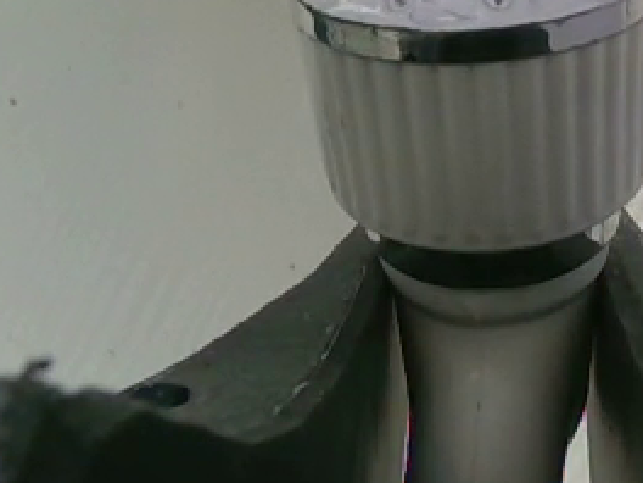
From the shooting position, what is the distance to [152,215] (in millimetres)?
241

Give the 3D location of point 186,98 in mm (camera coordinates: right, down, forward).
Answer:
(-32, -34, 235)

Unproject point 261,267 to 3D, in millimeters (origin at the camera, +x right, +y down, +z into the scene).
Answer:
(-14, 6, 239)

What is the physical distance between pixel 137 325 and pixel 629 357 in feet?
0.579

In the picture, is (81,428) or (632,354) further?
(632,354)

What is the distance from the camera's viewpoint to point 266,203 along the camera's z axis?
0.236m

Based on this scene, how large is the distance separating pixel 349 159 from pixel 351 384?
2.7 cm

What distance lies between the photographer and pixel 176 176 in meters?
0.238

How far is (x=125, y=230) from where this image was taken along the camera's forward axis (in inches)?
9.55

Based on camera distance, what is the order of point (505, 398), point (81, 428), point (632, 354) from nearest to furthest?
point (81, 428), point (632, 354), point (505, 398)

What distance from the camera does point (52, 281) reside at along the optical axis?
0.813 feet

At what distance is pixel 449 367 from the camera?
0.112 m

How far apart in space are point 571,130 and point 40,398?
0.066 metres

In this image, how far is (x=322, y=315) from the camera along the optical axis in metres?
0.099

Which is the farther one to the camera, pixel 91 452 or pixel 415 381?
pixel 415 381

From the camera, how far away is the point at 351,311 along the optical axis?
100 mm

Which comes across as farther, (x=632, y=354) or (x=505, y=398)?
(x=505, y=398)

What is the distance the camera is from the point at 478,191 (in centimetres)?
9.7

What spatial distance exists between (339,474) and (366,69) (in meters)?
0.037

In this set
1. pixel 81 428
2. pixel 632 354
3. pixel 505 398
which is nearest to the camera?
pixel 81 428

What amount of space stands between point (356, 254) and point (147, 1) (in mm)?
135

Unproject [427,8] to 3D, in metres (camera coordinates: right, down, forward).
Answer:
(0.010, -0.021, 0.086)

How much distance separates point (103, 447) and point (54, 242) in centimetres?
21.1
